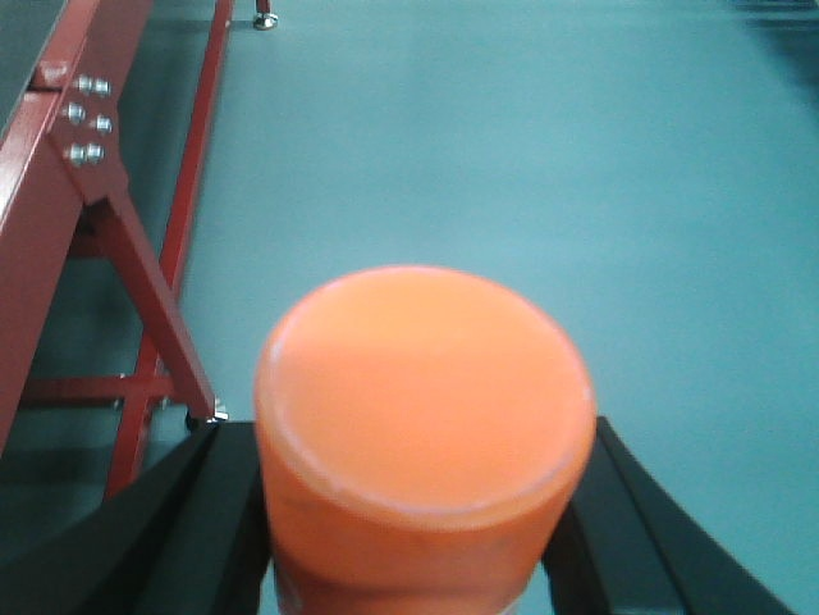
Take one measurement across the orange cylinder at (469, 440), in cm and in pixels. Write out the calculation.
True size ~ 5.0 cm
Endpoints: (257, 440), (594, 440)
Apparent size = 594 - 257 = 337 px
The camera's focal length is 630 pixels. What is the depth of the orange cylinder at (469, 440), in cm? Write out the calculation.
Depth = focal length * true size / apparent size = 630 * 5.0 / 337 = 9.3 cm
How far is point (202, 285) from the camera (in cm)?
139.6
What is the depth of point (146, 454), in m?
1.181
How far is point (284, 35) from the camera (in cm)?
199.6
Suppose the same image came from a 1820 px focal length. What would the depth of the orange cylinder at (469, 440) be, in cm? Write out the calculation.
Depth = focal length * true size / apparent size = 1820 * 5.0 / 337 = 27.0 cm
